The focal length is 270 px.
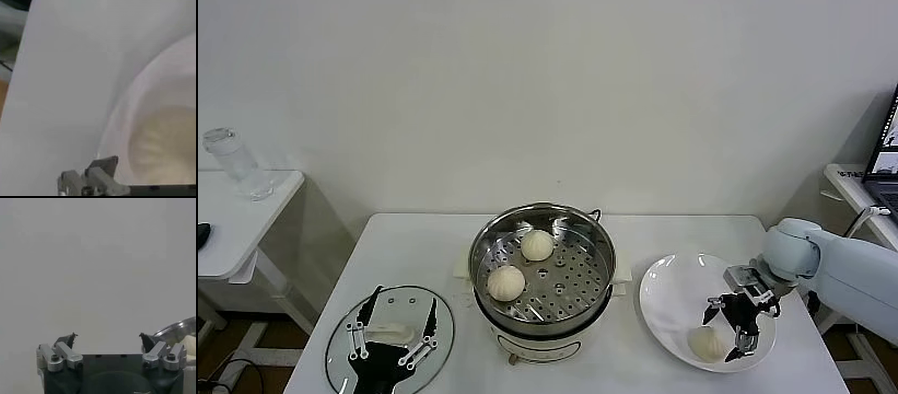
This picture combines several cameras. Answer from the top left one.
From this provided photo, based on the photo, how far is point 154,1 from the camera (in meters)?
0.286

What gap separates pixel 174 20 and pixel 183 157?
5.79 inches

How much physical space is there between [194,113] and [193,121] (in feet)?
0.053

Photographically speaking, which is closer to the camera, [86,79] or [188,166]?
[188,166]

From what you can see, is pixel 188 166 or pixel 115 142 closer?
pixel 188 166

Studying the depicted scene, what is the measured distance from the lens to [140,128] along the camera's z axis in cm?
23.0

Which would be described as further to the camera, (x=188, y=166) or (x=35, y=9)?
(x=35, y=9)

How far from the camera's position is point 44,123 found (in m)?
0.300

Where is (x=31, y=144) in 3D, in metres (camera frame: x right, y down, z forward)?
(-0.066, 0.048, 0.301)

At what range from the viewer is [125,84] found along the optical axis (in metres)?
0.283

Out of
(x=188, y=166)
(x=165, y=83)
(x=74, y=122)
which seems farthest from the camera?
(x=74, y=122)

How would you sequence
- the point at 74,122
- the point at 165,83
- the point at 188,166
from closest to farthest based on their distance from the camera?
the point at 188,166 → the point at 165,83 → the point at 74,122

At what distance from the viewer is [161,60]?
9.72 inches

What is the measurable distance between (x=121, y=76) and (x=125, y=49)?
29 mm

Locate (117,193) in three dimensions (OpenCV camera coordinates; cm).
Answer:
(1.1, 5.4, 15.5)

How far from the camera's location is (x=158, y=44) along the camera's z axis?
0.913 feet

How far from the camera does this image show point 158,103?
0.252 m

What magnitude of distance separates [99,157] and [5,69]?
0.768 meters

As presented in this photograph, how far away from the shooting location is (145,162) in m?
0.217

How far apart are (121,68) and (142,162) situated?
107mm

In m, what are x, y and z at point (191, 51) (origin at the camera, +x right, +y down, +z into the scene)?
(0.087, -0.044, 0.244)

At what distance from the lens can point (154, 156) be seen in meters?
0.215

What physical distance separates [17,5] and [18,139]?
67.1 cm
